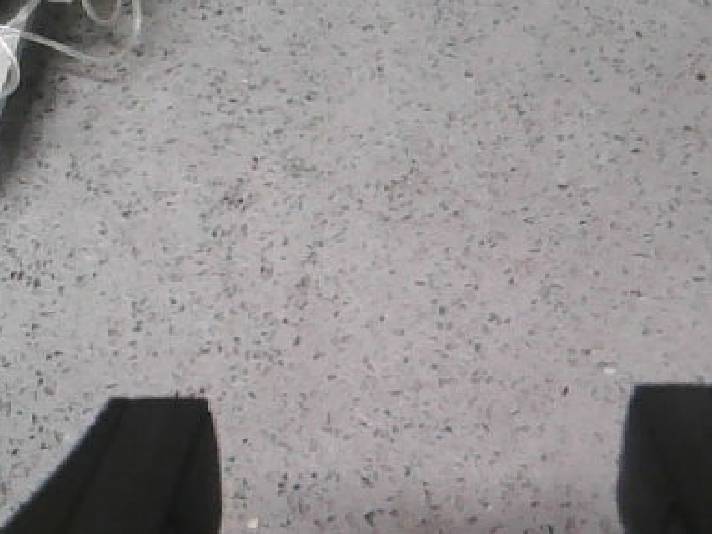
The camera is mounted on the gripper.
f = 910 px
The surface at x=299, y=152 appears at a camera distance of 29.6 centimetres.
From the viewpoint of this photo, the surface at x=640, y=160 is 30.4 centimetres away.
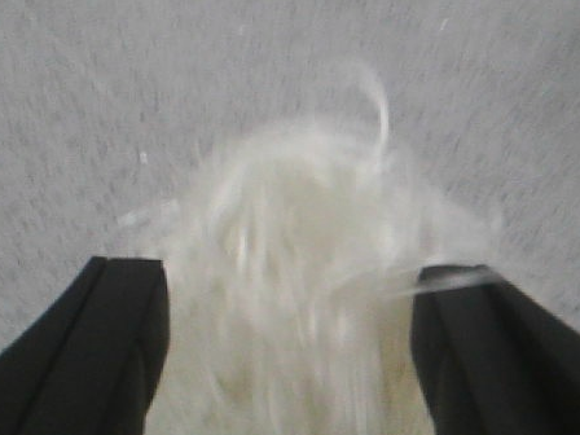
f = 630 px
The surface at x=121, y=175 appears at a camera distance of 31.9 centimetres.
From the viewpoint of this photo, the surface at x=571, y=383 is 7.9 centimetres away.
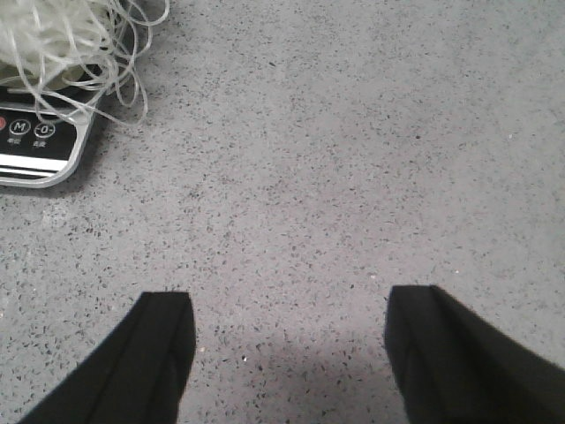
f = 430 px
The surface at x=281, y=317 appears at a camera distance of 24.9 centimetres.
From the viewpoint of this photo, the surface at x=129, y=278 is 25.0 centimetres away.
